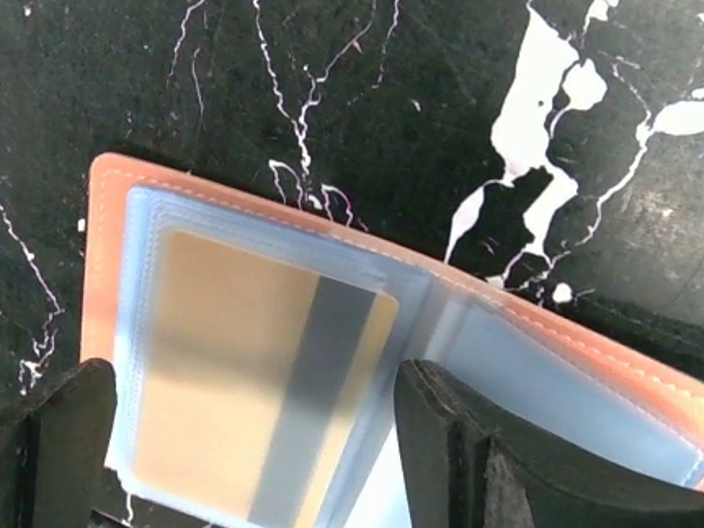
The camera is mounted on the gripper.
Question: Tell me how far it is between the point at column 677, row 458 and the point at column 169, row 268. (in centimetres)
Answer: It's about 12.6 cm.

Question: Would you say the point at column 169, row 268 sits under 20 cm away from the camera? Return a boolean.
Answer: true

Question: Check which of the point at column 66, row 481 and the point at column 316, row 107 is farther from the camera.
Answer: Looks like the point at column 316, row 107.

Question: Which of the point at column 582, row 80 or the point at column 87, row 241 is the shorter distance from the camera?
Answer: The point at column 582, row 80, by the look of it.

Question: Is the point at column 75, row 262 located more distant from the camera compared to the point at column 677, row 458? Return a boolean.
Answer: true

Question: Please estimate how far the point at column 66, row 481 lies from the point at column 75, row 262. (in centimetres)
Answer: My estimate is 7.9 cm.

